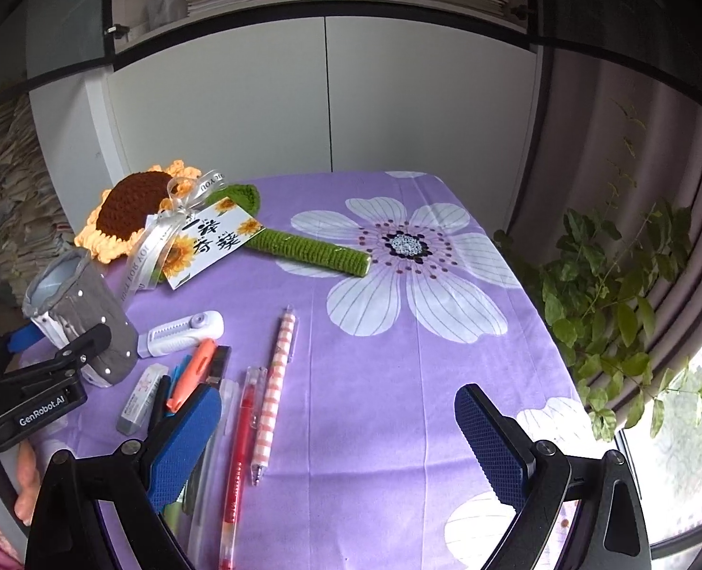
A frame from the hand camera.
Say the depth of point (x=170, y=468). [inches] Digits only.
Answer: 2.4
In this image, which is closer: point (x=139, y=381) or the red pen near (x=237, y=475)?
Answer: red pen near (x=237, y=475)
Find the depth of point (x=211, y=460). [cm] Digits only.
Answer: 14.1
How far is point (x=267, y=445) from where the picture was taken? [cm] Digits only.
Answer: 14.8
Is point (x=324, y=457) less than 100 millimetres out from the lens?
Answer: no
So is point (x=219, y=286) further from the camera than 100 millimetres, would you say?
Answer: yes
